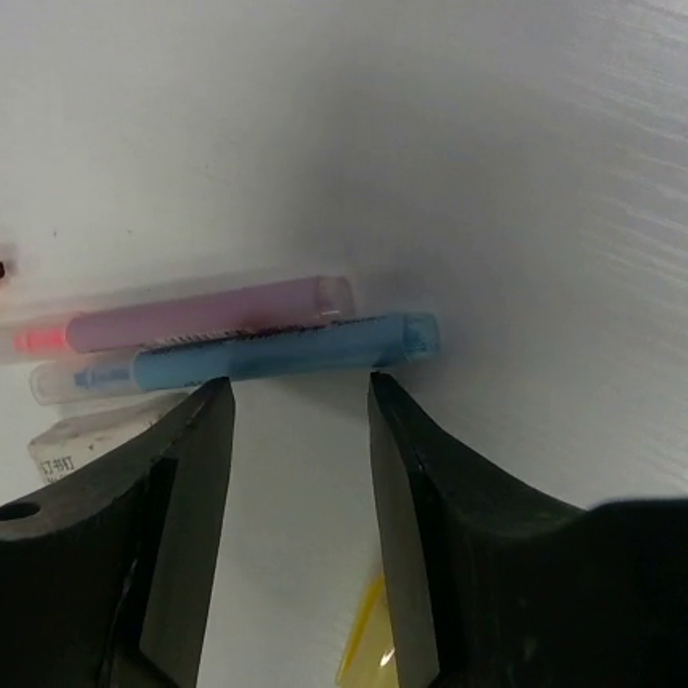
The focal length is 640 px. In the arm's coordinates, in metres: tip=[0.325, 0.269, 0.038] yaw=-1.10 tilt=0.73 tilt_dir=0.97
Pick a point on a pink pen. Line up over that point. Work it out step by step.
Pink pen: pixel (310, 302)
Going straight down, the gripper lands at: (312, 379)
Gap right in the picture ≈ 0.002 m
Gap up in the picture ≈ 0.021 m
Picture right, in the arm's axes = (cos(yaw), sin(yaw)) = (cos(-1.10), sin(-1.10)) = (0.454, -0.891)
Picture up, in the arm's axes = (-sin(yaw), cos(yaw)) = (0.891, 0.454)
Move = gap right × picture right + gap up × picture up = 0.002 × (0.454, -0.891) + 0.021 × (0.891, 0.454) = (0.020, 0.008) m
Goal = tip + move = (0.325, 0.269) + (0.020, 0.008) = (0.345, 0.277) m
Distance to move = √(0.020² + 0.008²) = 0.022 m
Lined up already (within 0.02 m)? 0.022 ≥ 0.02, so no
